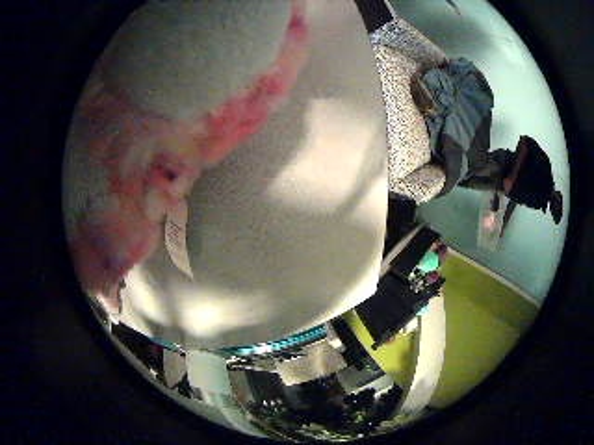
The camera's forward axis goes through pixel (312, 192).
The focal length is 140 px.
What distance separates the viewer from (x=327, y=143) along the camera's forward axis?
0.258 ft

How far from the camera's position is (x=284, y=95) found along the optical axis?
0.062m

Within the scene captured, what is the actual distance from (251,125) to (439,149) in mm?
947

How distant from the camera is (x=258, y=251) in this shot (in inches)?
3.09

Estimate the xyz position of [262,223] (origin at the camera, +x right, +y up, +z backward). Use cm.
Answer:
(-3.0, -1.9, -7.5)

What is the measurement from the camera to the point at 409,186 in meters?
0.546

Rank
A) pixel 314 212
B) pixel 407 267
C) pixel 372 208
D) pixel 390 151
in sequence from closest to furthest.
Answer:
pixel 314 212
pixel 372 208
pixel 390 151
pixel 407 267

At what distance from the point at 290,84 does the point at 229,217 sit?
0.078 meters

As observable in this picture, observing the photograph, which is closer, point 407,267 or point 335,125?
point 335,125

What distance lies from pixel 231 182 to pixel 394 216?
1.644 metres

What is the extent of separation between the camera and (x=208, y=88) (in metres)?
0.046

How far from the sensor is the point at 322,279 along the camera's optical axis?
0.350 feet

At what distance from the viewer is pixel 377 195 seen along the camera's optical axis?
0.106m

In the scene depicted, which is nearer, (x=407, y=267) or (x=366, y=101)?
(x=366, y=101)

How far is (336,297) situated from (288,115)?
16.9cm

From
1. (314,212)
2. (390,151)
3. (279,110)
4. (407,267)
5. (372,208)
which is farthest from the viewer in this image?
(407,267)

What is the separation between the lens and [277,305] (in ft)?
0.317

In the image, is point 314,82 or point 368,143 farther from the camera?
point 368,143

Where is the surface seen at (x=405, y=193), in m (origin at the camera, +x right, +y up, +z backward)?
(0.425, -0.018, -0.583)

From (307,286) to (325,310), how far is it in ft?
0.207

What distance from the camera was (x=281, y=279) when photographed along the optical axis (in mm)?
90

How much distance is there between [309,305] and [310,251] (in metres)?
0.071

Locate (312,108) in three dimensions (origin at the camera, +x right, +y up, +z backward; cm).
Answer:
(-0.1, 4.5, -7.0)
